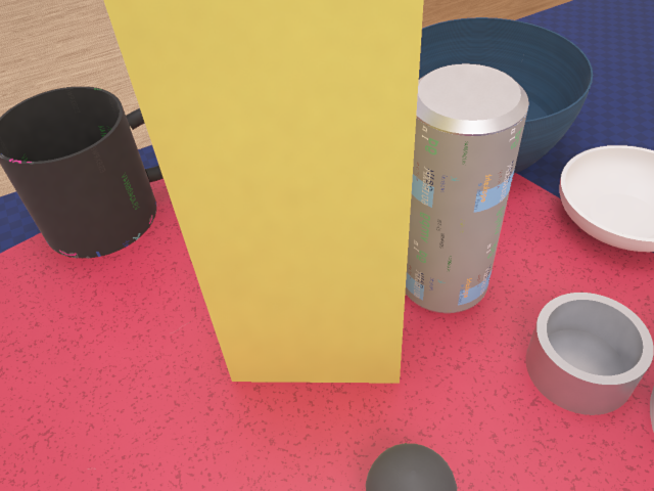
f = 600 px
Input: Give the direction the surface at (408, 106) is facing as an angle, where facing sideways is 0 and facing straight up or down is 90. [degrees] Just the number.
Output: 0
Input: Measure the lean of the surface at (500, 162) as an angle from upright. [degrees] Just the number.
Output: 0
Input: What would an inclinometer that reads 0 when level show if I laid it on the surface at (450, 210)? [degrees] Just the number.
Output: 90
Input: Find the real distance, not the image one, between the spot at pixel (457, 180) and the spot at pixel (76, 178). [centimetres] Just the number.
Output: 22.0
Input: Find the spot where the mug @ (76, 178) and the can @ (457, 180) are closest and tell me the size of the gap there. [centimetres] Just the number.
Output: 16.3
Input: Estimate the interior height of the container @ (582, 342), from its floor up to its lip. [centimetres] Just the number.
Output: 2.7
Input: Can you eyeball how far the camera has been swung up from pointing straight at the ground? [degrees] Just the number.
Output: 43
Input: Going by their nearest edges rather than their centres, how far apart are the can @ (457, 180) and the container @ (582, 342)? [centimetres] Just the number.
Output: 3.5
